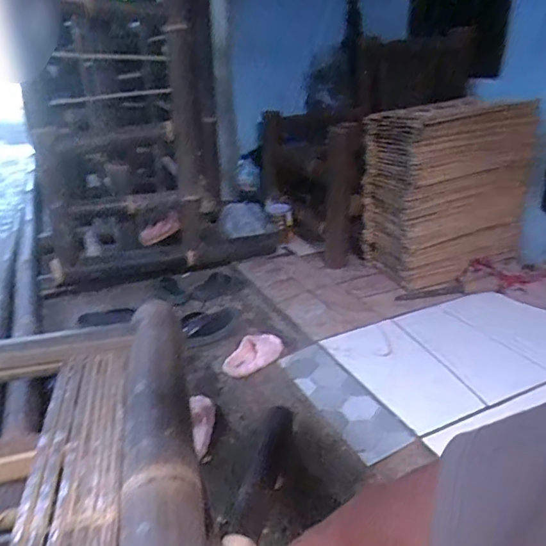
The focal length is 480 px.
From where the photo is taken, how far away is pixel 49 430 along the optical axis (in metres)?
0.60

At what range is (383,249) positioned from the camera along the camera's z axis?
1.50 m

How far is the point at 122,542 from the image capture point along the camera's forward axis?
440mm

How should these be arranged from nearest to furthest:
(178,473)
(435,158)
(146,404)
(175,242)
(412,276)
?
(178,473), (146,404), (435,158), (412,276), (175,242)

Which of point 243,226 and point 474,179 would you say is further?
point 243,226

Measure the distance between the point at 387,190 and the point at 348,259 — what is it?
310 mm

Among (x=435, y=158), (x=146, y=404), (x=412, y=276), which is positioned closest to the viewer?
(x=146, y=404)

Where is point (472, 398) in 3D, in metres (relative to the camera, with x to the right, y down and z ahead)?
(0.431, 0.272, 1.044)

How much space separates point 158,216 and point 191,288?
26.0 cm

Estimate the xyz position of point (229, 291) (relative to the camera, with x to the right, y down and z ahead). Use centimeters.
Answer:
(-13.6, 6.0, 152.4)

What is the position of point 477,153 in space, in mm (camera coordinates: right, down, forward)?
(565, -331, 1339)

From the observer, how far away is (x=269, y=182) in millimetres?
1814

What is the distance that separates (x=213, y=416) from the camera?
1.03m

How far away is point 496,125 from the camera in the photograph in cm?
130.4

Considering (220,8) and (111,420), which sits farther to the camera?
(220,8)

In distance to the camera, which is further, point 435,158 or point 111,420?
point 435,158

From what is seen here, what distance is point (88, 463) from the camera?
0.54 metres

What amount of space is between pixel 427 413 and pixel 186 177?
1145 millimetres

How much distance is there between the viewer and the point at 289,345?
1289 millimetres

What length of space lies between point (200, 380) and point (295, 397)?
243mm

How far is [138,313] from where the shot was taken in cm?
82.6

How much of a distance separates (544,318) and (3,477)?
1.25 meters

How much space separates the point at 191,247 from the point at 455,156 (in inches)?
34.13
